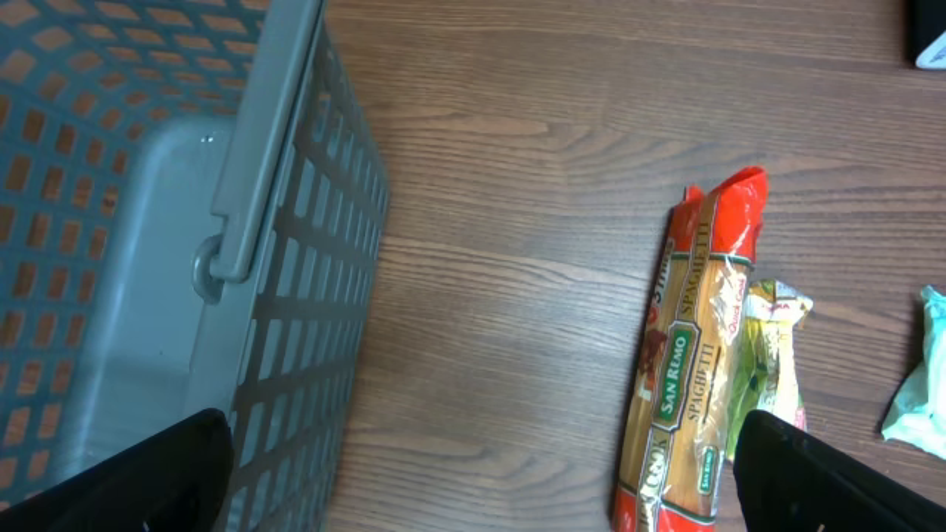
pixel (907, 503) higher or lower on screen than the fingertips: lower
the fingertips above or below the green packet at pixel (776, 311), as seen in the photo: below
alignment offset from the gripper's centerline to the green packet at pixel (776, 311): 22 cm to the right / 11 cm down
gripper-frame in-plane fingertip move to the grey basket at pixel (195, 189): 26 cm to the left / 6 cm down
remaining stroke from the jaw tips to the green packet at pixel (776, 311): 22 cm
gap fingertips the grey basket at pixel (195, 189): 45 cm
